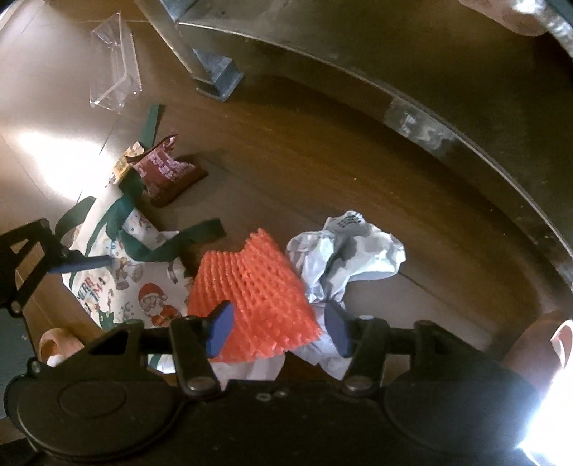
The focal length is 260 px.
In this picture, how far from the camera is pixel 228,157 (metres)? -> 0.224 m.
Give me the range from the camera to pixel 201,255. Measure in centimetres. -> 22.1 cm.
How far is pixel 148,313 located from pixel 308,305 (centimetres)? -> 12.7 cm.
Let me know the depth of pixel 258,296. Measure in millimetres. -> 158 mm.
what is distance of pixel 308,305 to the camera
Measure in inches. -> 6.1 in.
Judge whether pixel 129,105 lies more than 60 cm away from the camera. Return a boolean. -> False
